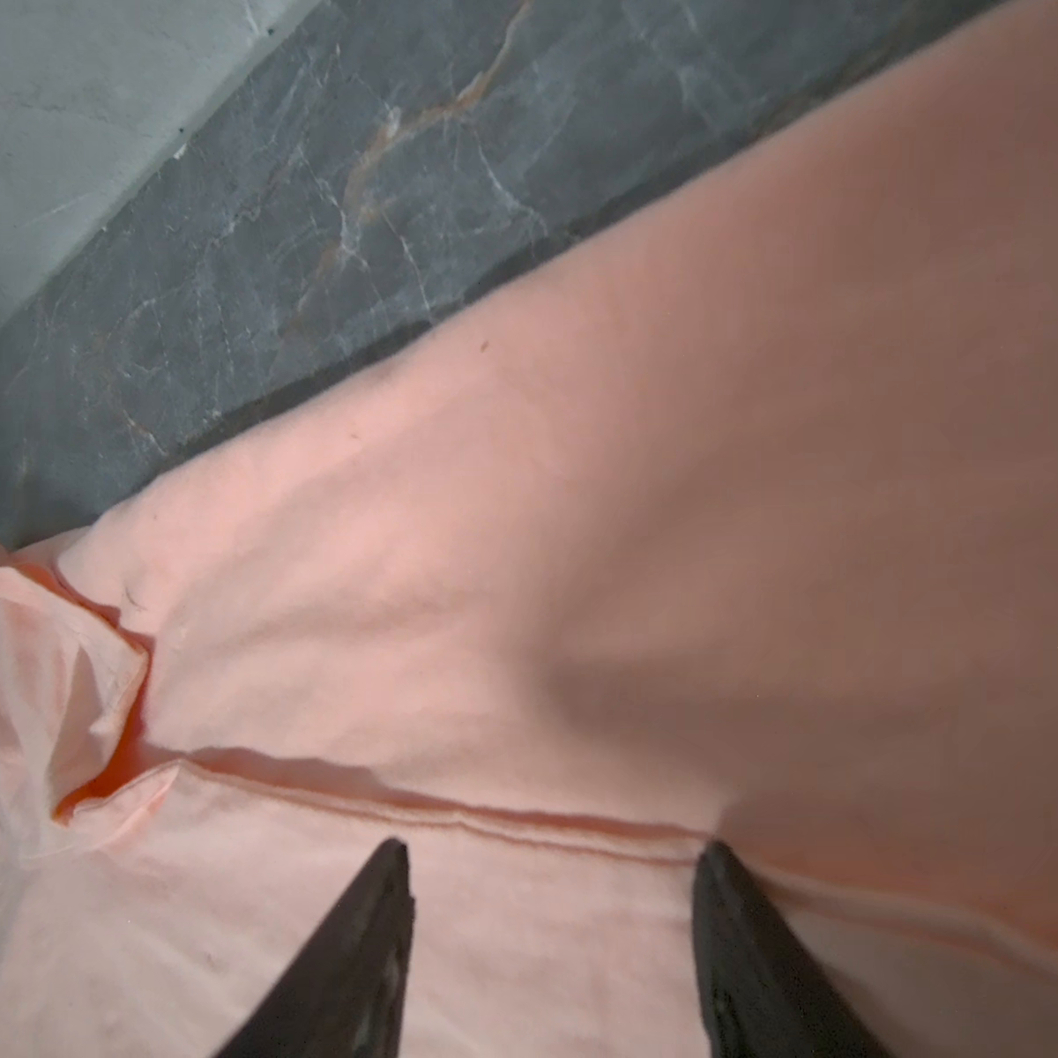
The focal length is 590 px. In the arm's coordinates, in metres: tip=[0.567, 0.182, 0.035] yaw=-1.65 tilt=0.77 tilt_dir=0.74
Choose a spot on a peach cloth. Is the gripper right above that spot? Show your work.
Peach cloth: pixel (882, 534)
Spot straight below the gripper: (607, 824)
Error right in the image ≈ 0.045 m
Error up in the image ≈ 0.050 m
Image right, in the arm's axes = (cos(yaw), sin(yaw)) = (cos(-1.65), sin(-1.65)) = (-0.079, -0.997)
Image up, in the arm's axes = (-sin(yaw), cos(yaw)) = (0.997, -0.079)
Move = error right × image right + error up × image up = 0.045 × (-0.079, -0.997) + 0.050 × (0.997, -0.079) = (0.046, -0.049) m
New position = tip + move = (0.567, 0.182) + (0.046, -0.049) = (0.613, 0.133) m
Distance to move = √(0.046² + (-0.049)²) = 0.067 m
Lined up (within 0.02 m)? 0.067 ≥ 0.02, so no
